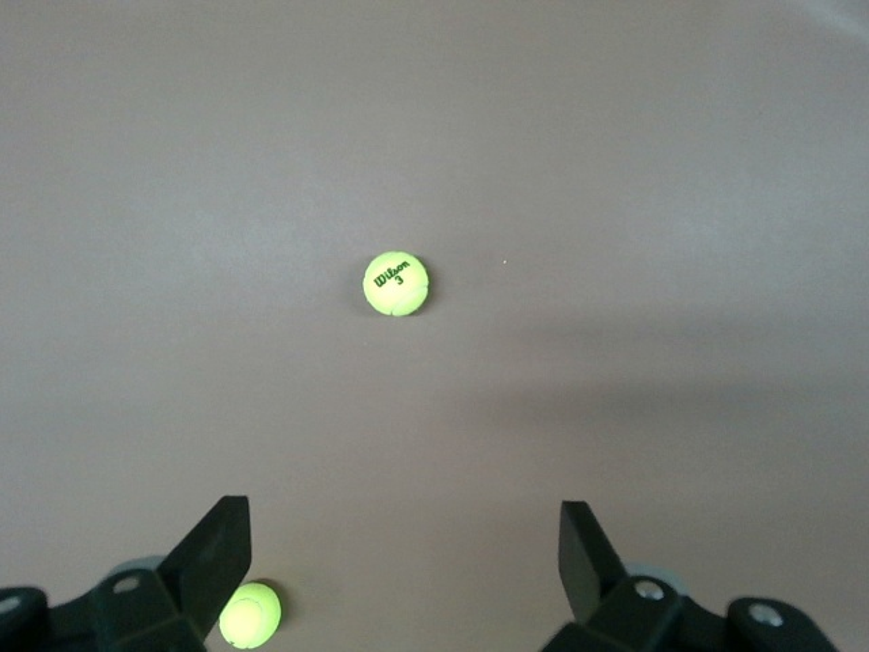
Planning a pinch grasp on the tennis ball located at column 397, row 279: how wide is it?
68 millimetres
